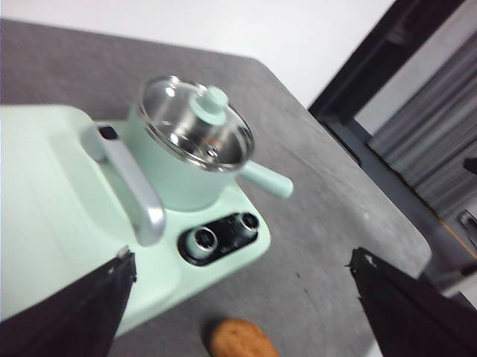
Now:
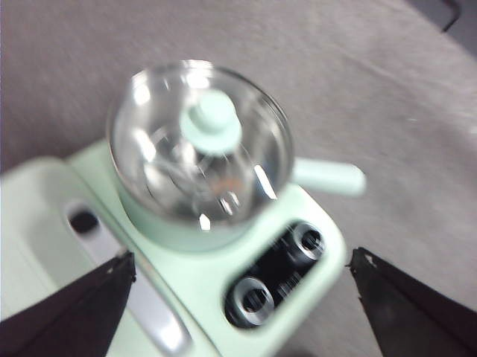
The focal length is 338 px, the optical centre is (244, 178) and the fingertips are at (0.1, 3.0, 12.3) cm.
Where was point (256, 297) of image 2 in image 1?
[207, 238]
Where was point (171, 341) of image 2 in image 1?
[155, 216]
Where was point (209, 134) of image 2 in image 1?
[207, 112]
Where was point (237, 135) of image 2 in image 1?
[223, 120]
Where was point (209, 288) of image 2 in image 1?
[169, 229]
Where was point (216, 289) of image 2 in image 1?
[174, 232]
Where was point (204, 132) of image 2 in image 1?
[204, 110]
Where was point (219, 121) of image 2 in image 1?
[218, 102]
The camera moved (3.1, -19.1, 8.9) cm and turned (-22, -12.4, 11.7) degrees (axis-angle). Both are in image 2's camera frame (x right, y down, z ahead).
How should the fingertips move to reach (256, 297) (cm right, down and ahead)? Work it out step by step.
Match in image 1: (207, 238)
Lens distortion: small
With the camera's turn undone = (207, 238) rotated by (22, 12.4, -11.7) degrees = (280, 106)
Parallax in y = 106 − 297 = -191 px
Pixels from centre = 106 − 178 = -72 px
Depth = (focal length × move down − pixels from centre × move ahead) ÷ parallax = (338 × (-19.1) − (-72) × 8.9) ÷ (-191) = (-6455.8 − (-640.8)) ÷ (-191) = -5815 ÷ (-191) = 30.4 cm
Right of the camera = (x − centre x) × depth ÷ focal length = (256 − 244) × 30.4 ÷ 338 = 1.1 cm
Down from the camera = (y − centre y) × depth ÷ focal length = (297 − 178) × 30.4 ÷ 338 = 10.7 cm
From the fingertips = (right, down, depth) − fingertips = (1.1, 10.7, 30.4) − (0.1, 3.0, 12.3) = (1.0, 7.7, 18.1) cm
Between the fingers? no
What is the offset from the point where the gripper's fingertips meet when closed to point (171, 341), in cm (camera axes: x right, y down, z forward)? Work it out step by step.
Match in image 1: (155, 216)
Lens distortion: small
With the camera's turn undone = (155, 216) rotated by (22, 12.4, -11.7) degrees = (225, 95)
Parallax in y = 95 − 341 = -246 px
Pixels from centre = 95 − 178 = -83 px
Depth = (focal length × move down − pixels from centre × move ahead) ÷ parallax = (338 × (-19.1) − (-83) × 8.9) ÷ (-246) = (-6455.8 − (-738.7)) ÷ (-246) = -5717.1 ÷ (-246) = 23.2 cm
Right of the camera = (x − centre x) × depth ÷ focal length = (171 − 244) × 23.2 ÷ 338 = -5.0 cm
Down from the camera = (y − centre y) × depth ÷ focal length = (341 − 178) × 23.2 ÷ 338 = 11.2 cm
From the fingertips = (right, down, depth) − fingertips = (-5.0, 11.2, 23.2) − (0.1, 3.0, 12.3) = (-5.1, 8.2, 10.9) cm
Between the fingers? no
